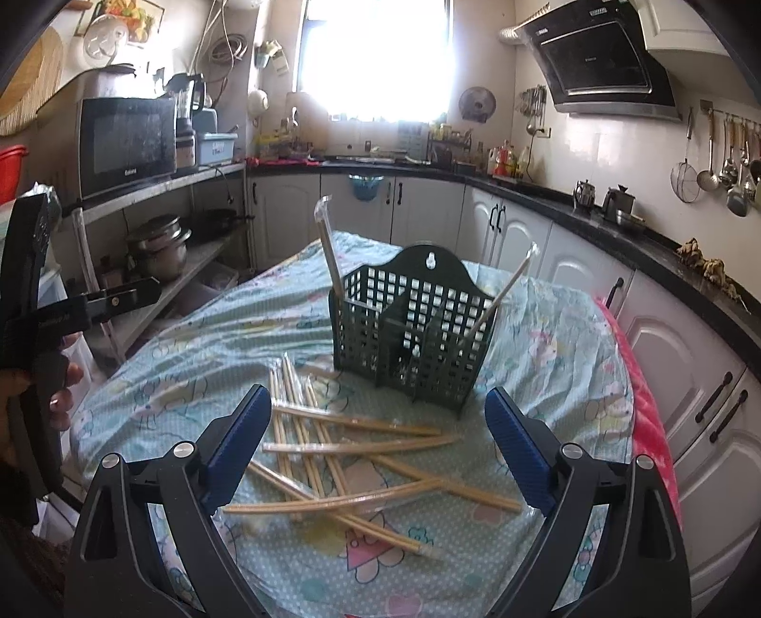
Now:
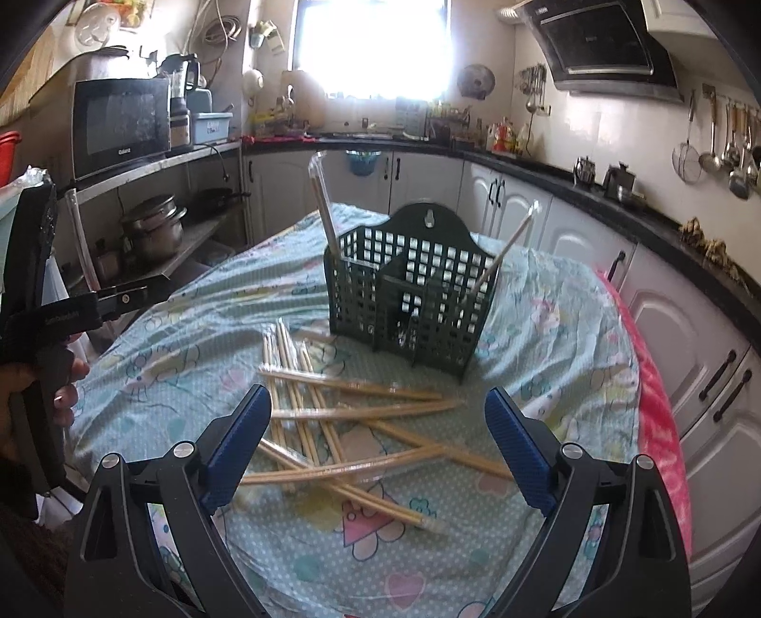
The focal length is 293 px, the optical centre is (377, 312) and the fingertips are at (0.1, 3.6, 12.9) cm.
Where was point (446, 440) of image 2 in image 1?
[444, 474]
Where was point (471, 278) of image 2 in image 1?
[470, 318]
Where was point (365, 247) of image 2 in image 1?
[369, 286]
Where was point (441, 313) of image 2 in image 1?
[440, 353]
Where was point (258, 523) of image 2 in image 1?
[267, 549]
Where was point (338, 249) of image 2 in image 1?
[342, 290]
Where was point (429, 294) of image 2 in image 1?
[430, 334]
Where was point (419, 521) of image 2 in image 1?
[417, 548]
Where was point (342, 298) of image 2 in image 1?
[346, 337]
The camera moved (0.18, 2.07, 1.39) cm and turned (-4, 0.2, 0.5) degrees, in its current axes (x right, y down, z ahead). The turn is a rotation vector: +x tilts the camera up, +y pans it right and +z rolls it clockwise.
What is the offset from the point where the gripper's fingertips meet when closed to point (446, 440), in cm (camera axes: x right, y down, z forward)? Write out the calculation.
Same point in image 1: (444, 474)
Lens distortion: too large to triangulate
Depth ≈ 24.2 cm
Right of the camera ≈ 6.3 cm
Down from the camera ≈ 11.6 cm
From the fingertips = (right, down, depth) - fingertips = (6.3, 11.6, 24.2) - (0.1, 3.6, 12.9) = (6.2, 8.0, 11.3) cm
Is that point where the fingertips would close? no
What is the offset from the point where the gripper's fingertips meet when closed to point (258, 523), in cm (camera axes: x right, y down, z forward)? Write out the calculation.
Same point in image 1: (267, 549)
Lens distortion: too large to triangulate
Depth ≈ 16.6 cm
Right of the camera ≈ -9.1 cm
Down from the camera ≈ 16.1 cm
From the fingertips = (right, down, depth) - fingertips = (-9.1, 16.1, 16.6) - (0.1, 3.6, 12.9) = (-9.2, 12.5, 3.7) cm
Is that point where the fingertips would close? no
